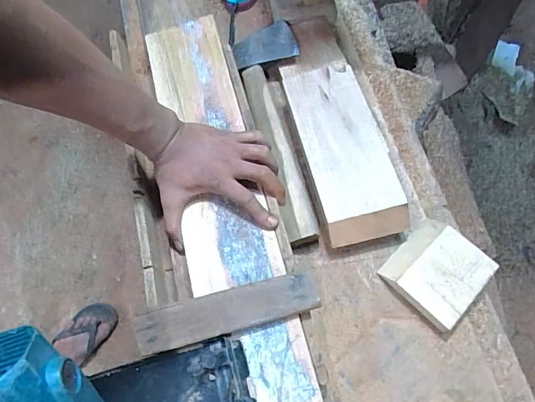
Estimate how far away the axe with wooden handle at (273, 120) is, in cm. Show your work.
Edges: (256, 30), (318, 237)
Real size ≈ 31.6 cm
Apparent size = √((318 − 256)² + (237 − 30)²) = 216 px
Focal length ≈ 410 px
Distance from the camera = focal length × real size ÷ apparent size = 410 × 31.6 ÷ 216 = 60.0 cm
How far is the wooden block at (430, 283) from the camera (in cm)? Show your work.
Edges: (401, 243), (471, 304)
Real size ≈ 11.7 cm
Apparent size = √((471 − 401)² + (304 − 243)²) = 93 px
Distance from the camera = focal length × real size ÷ apparent size = 410 × 11.7 ÷ 93 = 51.6 cm
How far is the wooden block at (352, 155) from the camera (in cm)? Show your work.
Edges: (318, 67), (373, 239)
Real size ≈ 25.2 cm
Apparent size = √((373 − 318)² + (239 − 67)²) = 181 px
Distance from the camera = focal length × real size ÷ apparent size = 410 × 25.2 ÷ 181 = 57.1 cm
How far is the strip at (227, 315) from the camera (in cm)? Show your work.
Edges: (135, 337), (315, 286)
Real size ≈ 19.3 cm
Apparent size = √((315 − 135)² + (337 − 286)²) = 187 px
Distance from the camera = focal length × real size ÷ apparent size = 410 × 19.3 ÷ 187 = 42.3 cm
